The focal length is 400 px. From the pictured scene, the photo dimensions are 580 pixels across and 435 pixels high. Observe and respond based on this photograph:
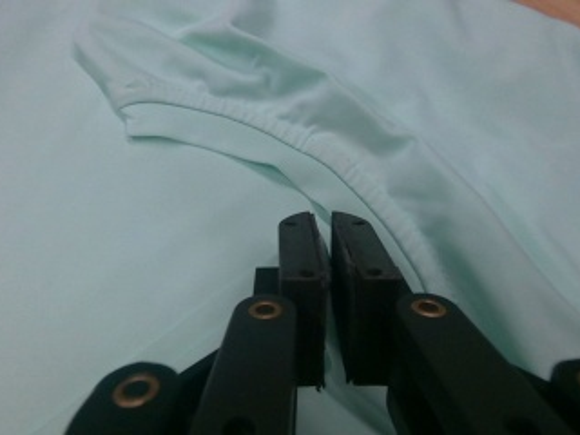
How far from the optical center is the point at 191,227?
10.4 centimetres

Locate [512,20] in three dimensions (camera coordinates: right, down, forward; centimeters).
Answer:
(9.2, -8.1, 16.3)

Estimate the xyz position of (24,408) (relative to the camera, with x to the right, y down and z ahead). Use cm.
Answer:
(-7.0, 5.0, 10.2)

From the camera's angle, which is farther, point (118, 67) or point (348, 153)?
point (118, 67)

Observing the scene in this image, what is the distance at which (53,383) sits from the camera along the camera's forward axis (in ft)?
0.28

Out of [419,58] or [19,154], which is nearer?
[19,154]

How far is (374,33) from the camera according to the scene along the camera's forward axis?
0.16 meters

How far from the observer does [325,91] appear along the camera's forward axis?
133mm

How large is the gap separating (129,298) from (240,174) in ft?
0.15

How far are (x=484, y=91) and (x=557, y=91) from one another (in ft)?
0.10

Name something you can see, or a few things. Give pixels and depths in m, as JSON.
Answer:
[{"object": "stitched hem", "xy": [327, 151], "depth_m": 0.122}]

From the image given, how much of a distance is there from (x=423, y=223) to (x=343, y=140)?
0.04 meters

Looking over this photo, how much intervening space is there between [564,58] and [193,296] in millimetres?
164

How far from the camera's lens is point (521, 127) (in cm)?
13.5

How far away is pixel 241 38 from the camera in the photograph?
0.14 meters

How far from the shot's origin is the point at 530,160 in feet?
0.42

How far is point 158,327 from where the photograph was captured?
8.8 centimetres

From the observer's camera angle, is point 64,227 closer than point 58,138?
Yes
